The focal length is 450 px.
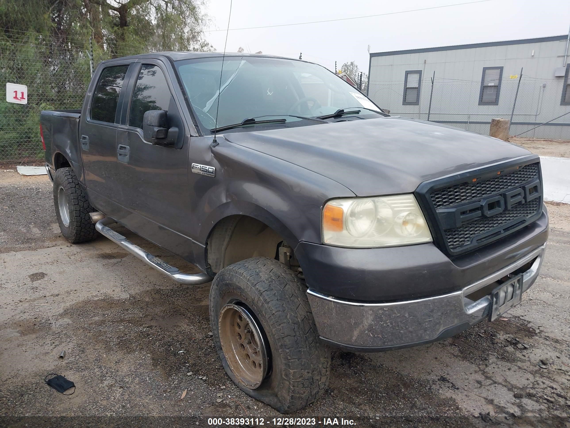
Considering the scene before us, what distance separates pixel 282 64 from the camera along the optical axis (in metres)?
3.73

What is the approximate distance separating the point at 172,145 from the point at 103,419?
167 cm

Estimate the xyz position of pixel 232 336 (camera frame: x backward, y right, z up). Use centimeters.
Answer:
(-269, -32, -73)

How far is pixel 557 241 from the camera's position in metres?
5.34

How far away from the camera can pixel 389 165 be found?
2.13 meters

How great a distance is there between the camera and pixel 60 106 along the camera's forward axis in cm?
1085

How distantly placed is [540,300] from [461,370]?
55.4 inches

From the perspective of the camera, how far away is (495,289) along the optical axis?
2273 mm

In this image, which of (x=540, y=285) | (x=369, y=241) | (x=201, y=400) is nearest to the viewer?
(x=369, y=241)

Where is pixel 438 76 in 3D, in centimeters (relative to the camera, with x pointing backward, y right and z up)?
(-2086, 716, 641)

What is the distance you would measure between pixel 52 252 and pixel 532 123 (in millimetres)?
19624

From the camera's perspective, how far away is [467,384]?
106 inches

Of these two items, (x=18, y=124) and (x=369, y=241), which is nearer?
(x=369, y=241)

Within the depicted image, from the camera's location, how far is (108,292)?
406 centimetres

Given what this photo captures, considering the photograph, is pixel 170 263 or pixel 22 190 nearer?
pixel 170 263

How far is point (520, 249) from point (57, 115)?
4.84m

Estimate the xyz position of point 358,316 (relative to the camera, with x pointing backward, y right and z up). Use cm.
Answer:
(-197, 32, -45)

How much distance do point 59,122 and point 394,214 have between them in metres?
4.37

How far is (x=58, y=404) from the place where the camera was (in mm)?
2523

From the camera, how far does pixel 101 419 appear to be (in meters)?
2.40

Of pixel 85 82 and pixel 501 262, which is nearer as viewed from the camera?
pixel 501 262

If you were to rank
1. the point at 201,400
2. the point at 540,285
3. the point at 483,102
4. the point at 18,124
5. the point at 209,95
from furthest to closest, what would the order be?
the point at 483,102 → the point at 18,124 → the point at 540,285 → the point at 209,95 → the point at 201,400

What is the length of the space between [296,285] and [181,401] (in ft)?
3.23
